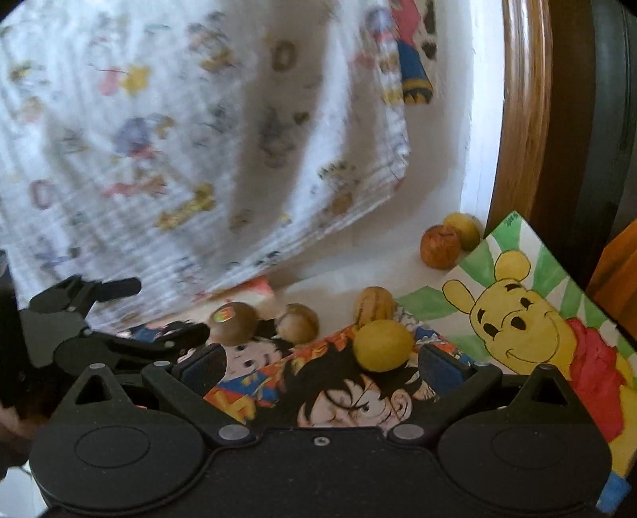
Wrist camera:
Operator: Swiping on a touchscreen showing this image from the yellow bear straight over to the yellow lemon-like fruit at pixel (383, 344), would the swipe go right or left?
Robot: Left
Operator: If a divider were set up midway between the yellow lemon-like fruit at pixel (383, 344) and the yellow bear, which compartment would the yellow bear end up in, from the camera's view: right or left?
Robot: Right
